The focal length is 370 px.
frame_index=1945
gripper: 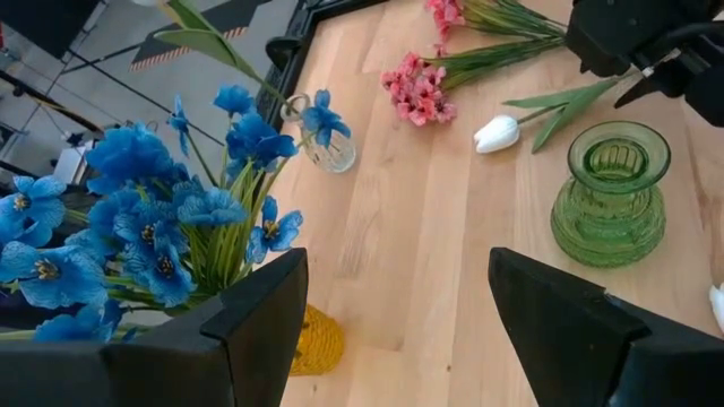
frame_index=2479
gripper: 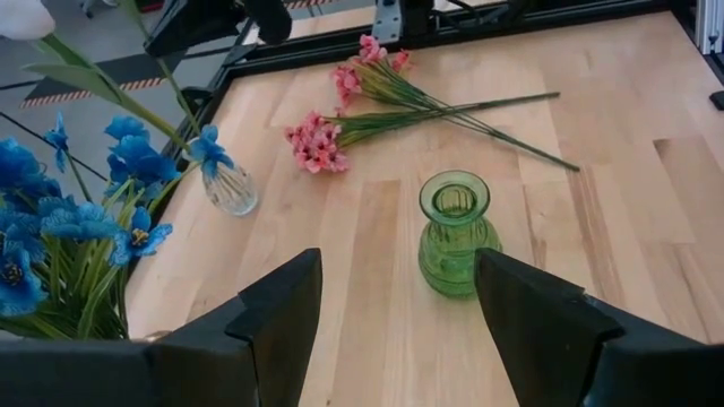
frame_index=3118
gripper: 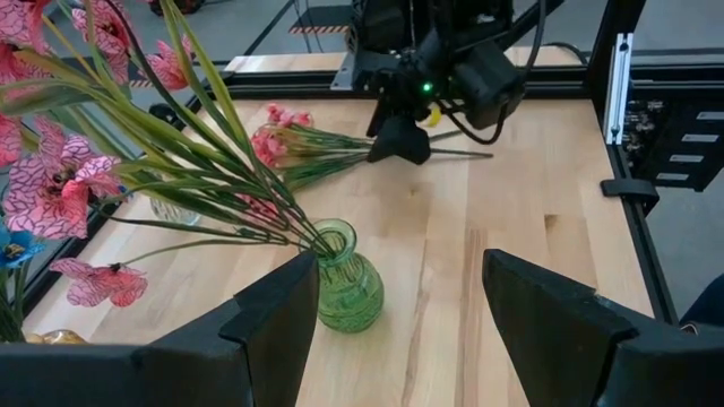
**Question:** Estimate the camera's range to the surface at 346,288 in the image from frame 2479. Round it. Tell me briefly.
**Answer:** Somewhere near 39 cm.

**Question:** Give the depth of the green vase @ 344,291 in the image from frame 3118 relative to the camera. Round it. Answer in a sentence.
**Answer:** The depth is 34 cm.

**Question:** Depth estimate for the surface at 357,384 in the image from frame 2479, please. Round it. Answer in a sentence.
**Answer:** It's 33 cm away.

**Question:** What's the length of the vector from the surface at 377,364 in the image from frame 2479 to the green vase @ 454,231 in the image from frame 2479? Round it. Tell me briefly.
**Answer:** Best guess: 15 cm.

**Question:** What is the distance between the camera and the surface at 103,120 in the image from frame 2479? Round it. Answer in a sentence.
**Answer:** It's roughly 261 cm from the lens.

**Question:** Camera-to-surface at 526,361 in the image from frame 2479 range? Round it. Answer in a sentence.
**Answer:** The depth is 8 cm.

